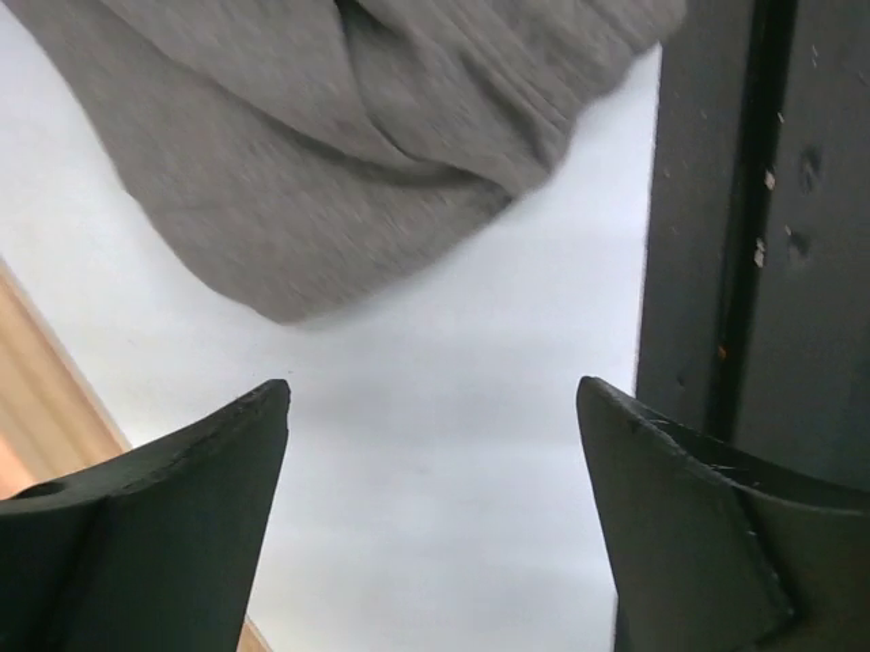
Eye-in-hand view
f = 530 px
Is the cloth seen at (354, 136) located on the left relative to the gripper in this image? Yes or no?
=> Yes.
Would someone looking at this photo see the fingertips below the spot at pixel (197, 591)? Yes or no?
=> No.
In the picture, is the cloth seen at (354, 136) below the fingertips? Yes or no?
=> No.
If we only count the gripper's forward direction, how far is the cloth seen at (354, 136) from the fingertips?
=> I'd say 8 cm.
